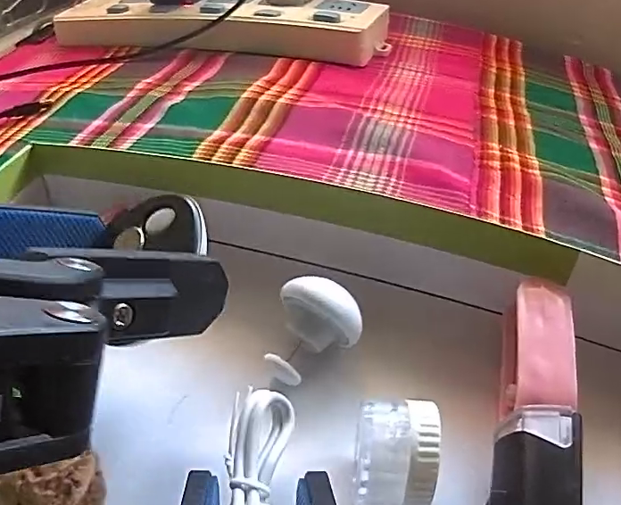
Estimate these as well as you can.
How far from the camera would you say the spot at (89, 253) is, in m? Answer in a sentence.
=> Looking through the camera, the spot at (89, 253) is about 0.098 metres away.
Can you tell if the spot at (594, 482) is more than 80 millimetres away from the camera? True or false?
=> True.
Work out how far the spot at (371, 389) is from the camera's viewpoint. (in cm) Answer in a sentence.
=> Measured from the camera, the spot at (371, 389) is 15.5 centimetres away.
